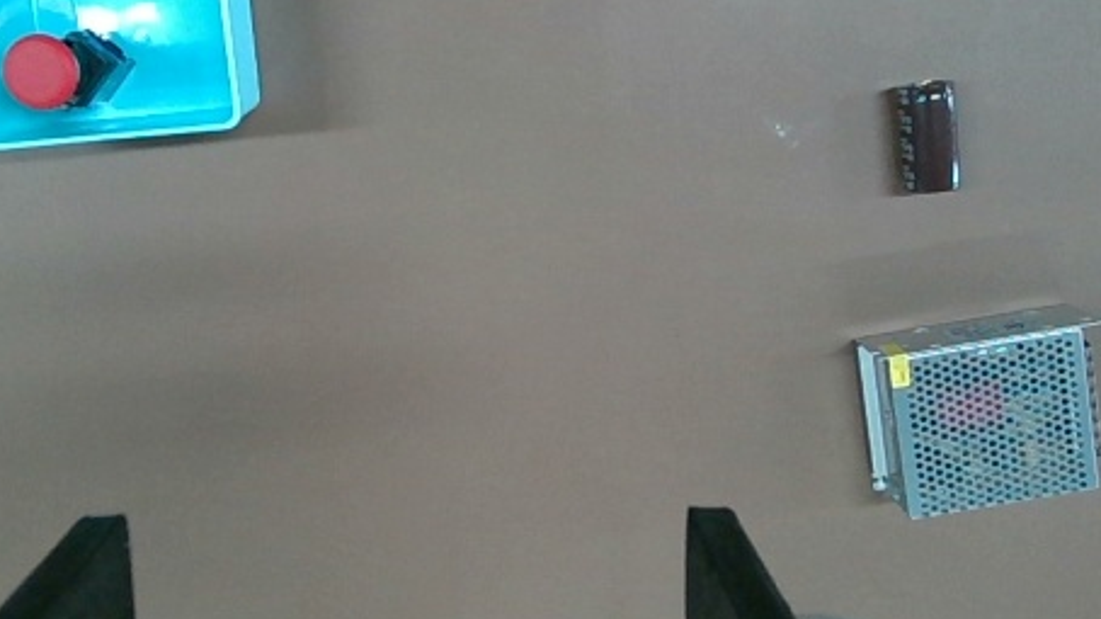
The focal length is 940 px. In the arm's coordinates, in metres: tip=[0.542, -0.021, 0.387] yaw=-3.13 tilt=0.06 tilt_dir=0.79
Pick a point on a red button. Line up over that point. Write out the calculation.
Red button: at (42, 71)
Spot straight below the gripper: (484, 197)
Error right in the image ≈ -0.222 m
Error up in the image ≈ 0.080 m
Image right, in the arm's axes = (cos(yaw), sin(yaw)) = (cos(-3.13), sin(-3.13)) = (-1.000, -0.012)
Image up, in the arm's axes = (-sin(yaw), cos(yaw)) = (0.012, -1.000)
Move = error right × image right + error up × image up = -0.222 × (-1.000, -0.012) + 0.080 × (0.012, -1.000) = (0.223, -0.077) m
New position = tip + move = (0.542, -0.021) + (0.223, -0.077) = (0.765, -0.098) m
Length of the move = √(0.223² + (-0.077)²) = 0.236 m
Lined up already (within 0.02 m)? 0.236 ≥ 0.02, so no
